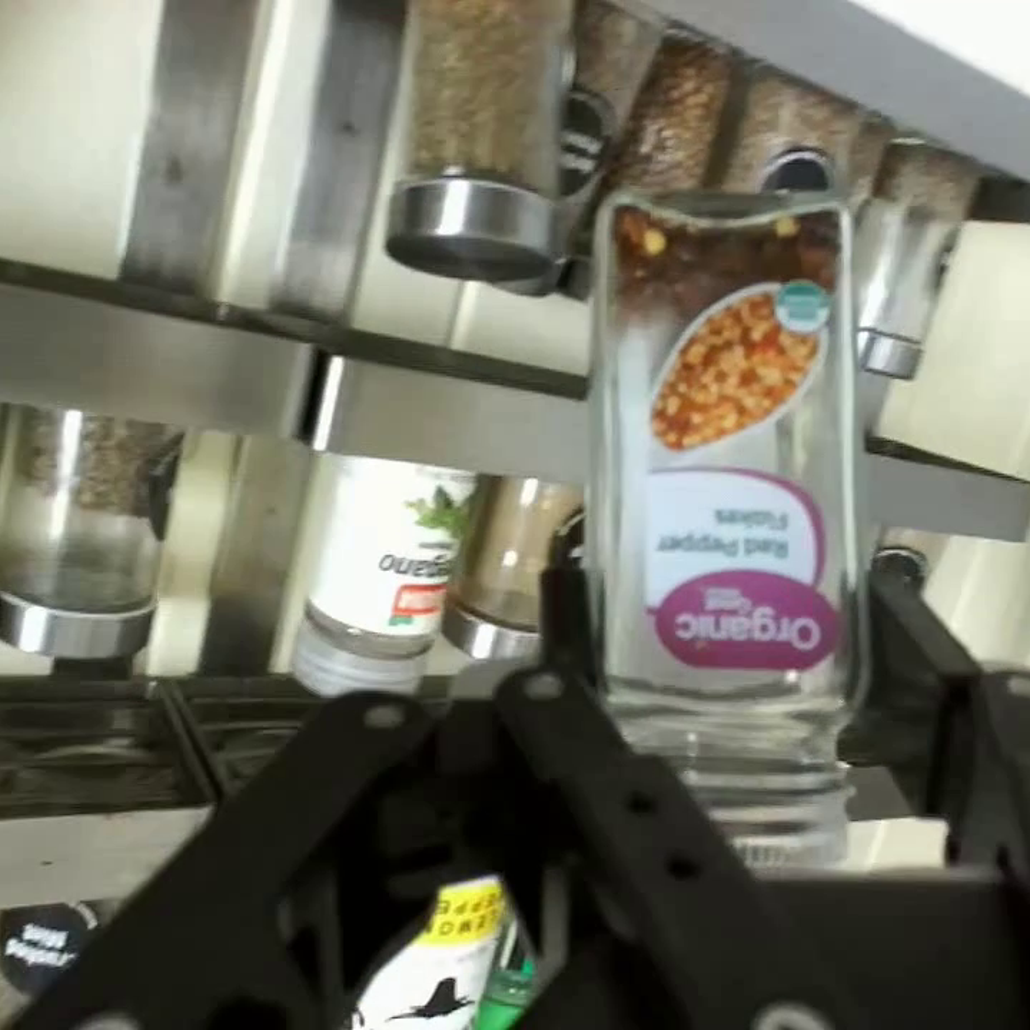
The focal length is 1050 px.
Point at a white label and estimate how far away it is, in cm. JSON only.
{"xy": [396, 502], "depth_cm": 31.6}
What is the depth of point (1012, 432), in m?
0.529
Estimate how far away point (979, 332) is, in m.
0.498
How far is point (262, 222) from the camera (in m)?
0.321
